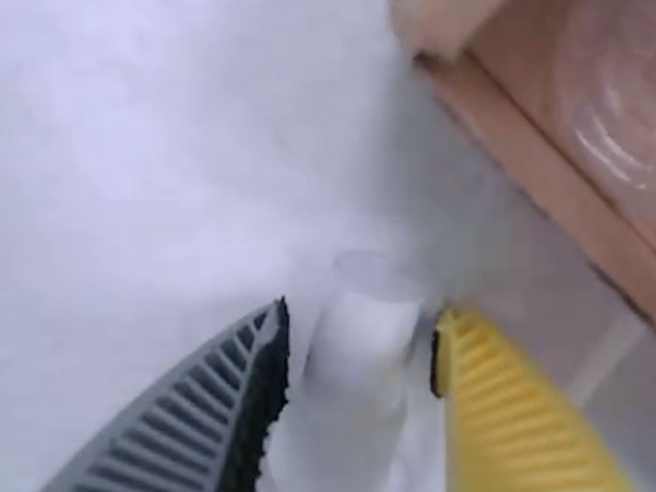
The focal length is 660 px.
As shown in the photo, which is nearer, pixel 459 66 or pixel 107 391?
pixel 459 66

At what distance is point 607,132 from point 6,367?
12.0cm

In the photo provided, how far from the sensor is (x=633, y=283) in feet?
0.37

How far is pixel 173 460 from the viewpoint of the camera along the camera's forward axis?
9.1 cm

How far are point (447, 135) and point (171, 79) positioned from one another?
4.8 centimetres

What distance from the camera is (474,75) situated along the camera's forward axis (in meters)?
0.11

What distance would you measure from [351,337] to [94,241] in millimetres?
52

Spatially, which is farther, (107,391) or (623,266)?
(107,391)

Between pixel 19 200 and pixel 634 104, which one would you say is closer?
pixel 634 104

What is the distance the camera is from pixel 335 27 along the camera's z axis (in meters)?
0.11

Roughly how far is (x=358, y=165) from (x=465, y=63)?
25 mm

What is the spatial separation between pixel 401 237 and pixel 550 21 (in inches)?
1.71

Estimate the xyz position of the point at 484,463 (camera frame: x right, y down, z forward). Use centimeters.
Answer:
(2.2, 3.0, 9.2)

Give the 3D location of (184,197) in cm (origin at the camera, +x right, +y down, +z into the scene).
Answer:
(-2.6, -0.9, 12.0)

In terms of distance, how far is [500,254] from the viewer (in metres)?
0.12

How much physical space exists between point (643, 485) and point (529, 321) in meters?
0.04

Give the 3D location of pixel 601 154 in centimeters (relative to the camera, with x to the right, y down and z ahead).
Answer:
(4.4, -1.5, 10.5)

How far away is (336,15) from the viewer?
0.351 ft

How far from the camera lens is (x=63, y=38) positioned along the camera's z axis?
0.11m

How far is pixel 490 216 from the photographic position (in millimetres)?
116

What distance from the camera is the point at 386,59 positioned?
0.11 metres
